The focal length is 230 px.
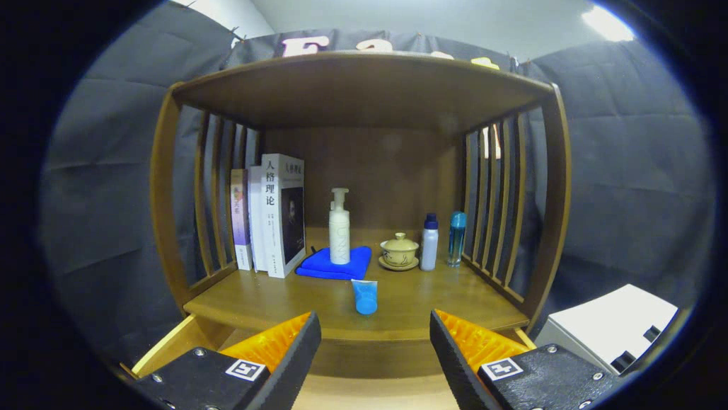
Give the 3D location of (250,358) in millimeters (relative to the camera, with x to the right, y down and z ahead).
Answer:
(-55, 82, 76)

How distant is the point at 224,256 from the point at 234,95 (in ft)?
1.114

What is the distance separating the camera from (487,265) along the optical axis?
0.405m

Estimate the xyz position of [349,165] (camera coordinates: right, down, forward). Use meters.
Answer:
(-0.037, -0.111, 0.557)

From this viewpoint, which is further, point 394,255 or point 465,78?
point 394,255

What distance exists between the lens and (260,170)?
398 millimetres

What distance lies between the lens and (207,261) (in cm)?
33.6

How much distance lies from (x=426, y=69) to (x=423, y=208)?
0.405 metres

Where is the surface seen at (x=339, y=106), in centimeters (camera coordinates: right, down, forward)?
(-4.6, -20.3, 38.2)

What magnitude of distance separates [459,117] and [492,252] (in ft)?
1.021

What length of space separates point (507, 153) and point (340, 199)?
13.27 inches

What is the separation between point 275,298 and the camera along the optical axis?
1.080 feet

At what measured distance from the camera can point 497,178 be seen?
15.58 inches

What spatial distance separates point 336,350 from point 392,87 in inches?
19.30

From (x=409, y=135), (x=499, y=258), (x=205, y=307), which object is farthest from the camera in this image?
(x=409, y=135)

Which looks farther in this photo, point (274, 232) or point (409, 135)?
point (409, 135)

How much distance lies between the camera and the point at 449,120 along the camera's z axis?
427 mm

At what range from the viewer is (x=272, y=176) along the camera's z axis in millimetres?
388

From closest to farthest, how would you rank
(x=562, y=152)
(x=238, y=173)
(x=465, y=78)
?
(x=562, y=152)
(x=465, y=78)
(x=238, y=173)

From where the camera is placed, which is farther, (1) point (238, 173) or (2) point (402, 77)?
(1) point (238, 173)

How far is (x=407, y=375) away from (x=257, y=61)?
54.0cm

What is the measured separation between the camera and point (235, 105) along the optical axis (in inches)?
12.73

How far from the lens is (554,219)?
216 millimetres
